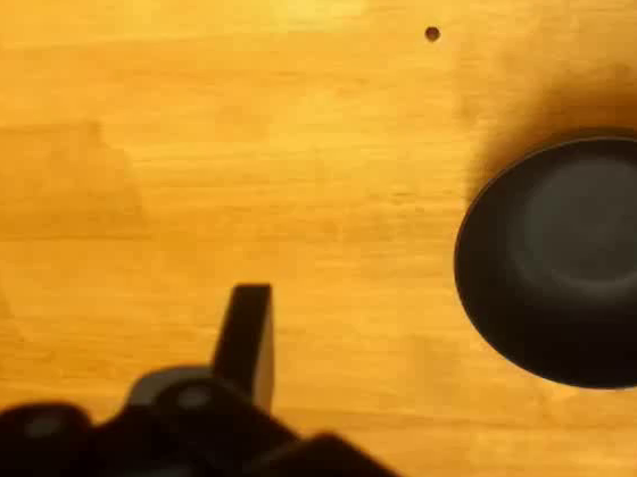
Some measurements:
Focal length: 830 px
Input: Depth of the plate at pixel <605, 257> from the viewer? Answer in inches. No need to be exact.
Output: Approximately 22 in.
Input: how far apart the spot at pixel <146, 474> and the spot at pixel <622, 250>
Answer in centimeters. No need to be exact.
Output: It's about 49 cm.
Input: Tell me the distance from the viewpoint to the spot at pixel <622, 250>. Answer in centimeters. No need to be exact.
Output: 54 cm or so.
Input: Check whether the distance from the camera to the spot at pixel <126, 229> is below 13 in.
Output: no
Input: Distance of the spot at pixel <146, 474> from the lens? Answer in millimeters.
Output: It's about 112 mm away.
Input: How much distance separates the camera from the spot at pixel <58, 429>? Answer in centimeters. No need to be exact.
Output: Somewhere near 11 cm.
